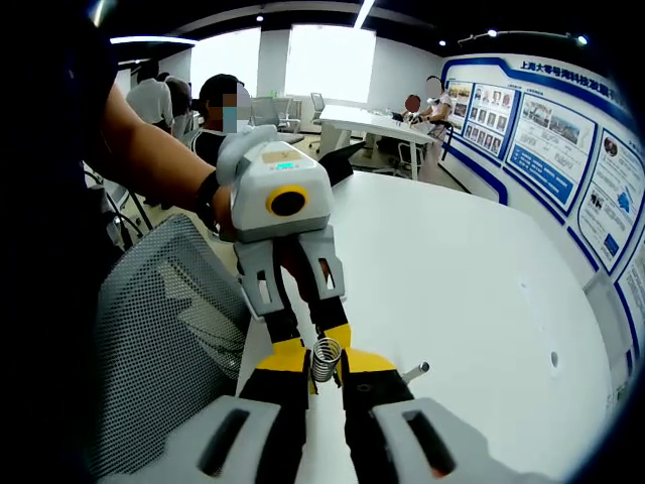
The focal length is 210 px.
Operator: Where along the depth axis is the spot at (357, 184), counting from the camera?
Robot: 608mm
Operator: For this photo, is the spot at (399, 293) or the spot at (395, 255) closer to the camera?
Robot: the spot at (399, 293)
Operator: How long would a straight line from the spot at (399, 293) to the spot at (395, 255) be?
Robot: 90mm
